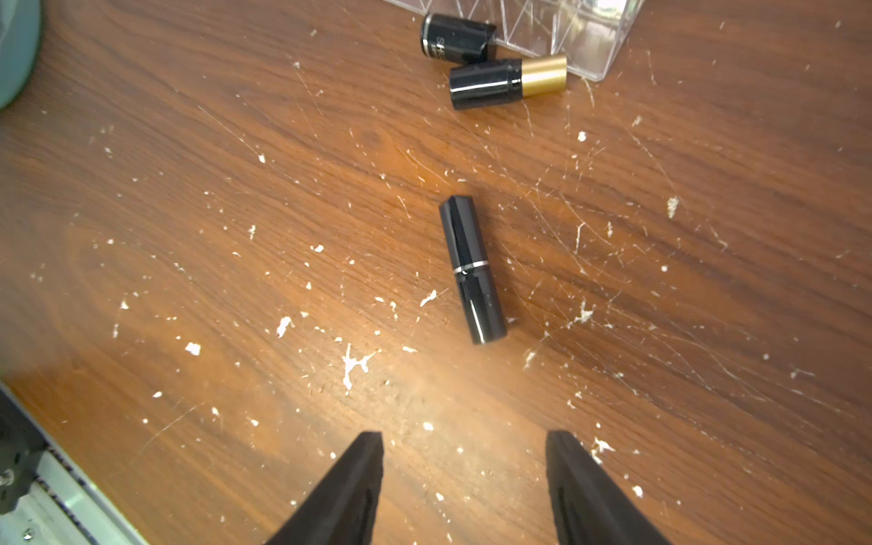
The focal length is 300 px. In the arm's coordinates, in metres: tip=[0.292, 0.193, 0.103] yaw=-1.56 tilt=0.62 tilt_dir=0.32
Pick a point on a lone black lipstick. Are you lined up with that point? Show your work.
Lone black lipstick: pixel (471, 271)
Going straight down, the gripper lands at: (483, 384)
Gap right in the picture ≈ -0.004 m
Gap up in the picture ≈ 0.060 m
Picture right, in the arm's axes = (cos(yaw), sin(yaw)) = (cos(-1.56), sin(-1.56)) = (0.011, -1.000)
Picture up, in the arm's axes = (-sin(yaw), cos(yaw)) = (1.000, 0.011)
Move = gap right × picture right + gap up × picture up = -0.004 × (0.011, -1.000) + 0.060 × (1.000, 0.011) = (0.060, 0.005) m
New position = tip + move = (0.292, 0.193) + (0.060, 0.005) = (0.352, 0.198) m
Length of the move = √(0.060² + 0.005²) = 0.060 m
Lined up (within 0.02 m)? 0.060 ≥ 0.02, so no
